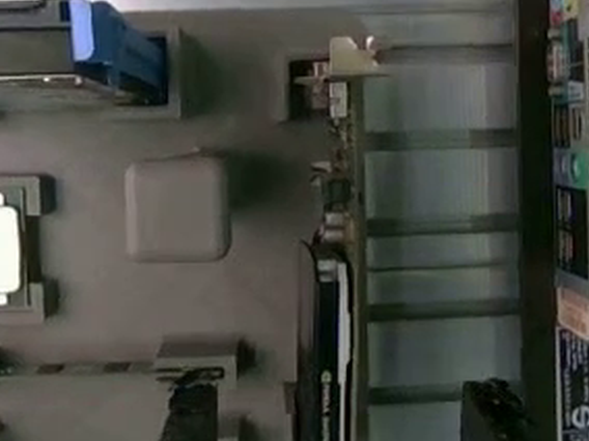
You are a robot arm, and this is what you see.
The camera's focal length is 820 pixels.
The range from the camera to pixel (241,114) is 36.8 centimetres.
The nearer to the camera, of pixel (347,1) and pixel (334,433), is pixel (334,433).
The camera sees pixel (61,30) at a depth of 21.6 centimetres.
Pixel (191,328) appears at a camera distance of 37.8 centimetres.
